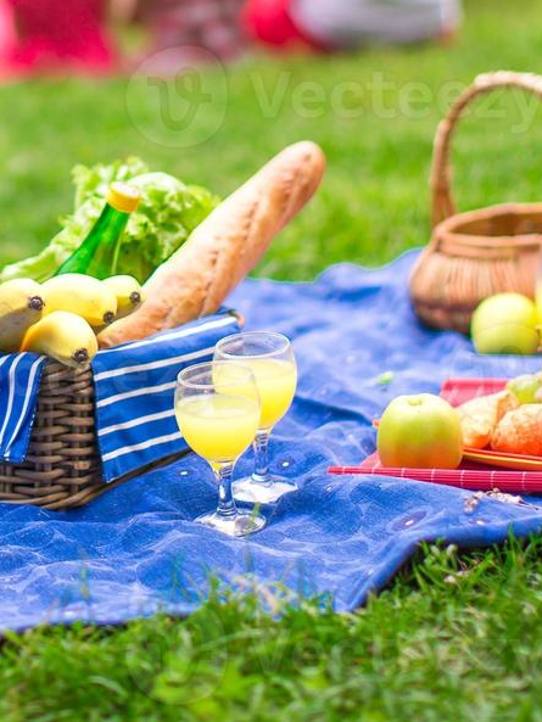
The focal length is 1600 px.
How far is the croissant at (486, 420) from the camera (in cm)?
331.2
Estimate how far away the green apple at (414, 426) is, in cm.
318.6
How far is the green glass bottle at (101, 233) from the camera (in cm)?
349.4
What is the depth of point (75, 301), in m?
3.277
